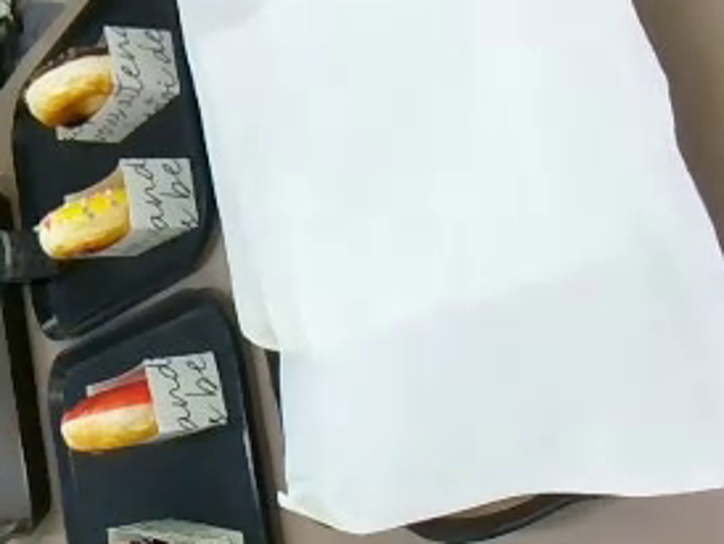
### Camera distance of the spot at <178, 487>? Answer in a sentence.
The range from the camera to the spot at <178, 487> is 709 mm.

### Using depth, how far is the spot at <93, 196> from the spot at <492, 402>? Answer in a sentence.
The vector from the spot at <93, 196> to the spot at <492, 402> has a length of 365 mm.

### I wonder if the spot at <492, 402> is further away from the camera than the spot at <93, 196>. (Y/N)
N

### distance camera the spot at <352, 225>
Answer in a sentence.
Measured from the camera, the spot at <352, 225> is 501 mm away.

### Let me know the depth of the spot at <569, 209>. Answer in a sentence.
The picture puts the spot at <569, 209> at a depth of 396 mm.

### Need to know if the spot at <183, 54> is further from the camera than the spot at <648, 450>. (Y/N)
Y

